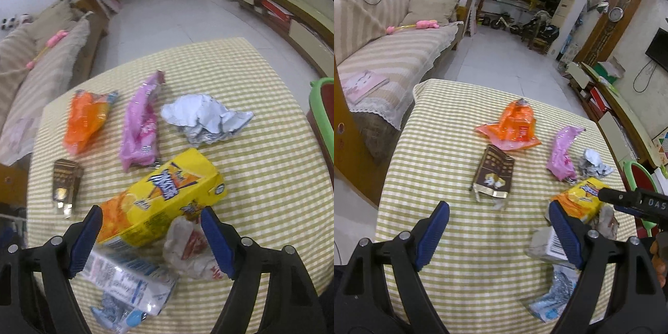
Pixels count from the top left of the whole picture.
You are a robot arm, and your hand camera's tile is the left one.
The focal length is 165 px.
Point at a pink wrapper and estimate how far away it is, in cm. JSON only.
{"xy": [142, 128], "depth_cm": 20.5}
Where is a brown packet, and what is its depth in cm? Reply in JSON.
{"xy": [65, 182], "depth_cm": 22.2}
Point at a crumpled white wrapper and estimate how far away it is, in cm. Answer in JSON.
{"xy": [186, 249], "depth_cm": 12.0}
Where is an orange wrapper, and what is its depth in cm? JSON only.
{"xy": [87, 117], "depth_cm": 22.1}
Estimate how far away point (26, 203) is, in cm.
40.5
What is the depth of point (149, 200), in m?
0.152
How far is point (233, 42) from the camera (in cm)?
23.2
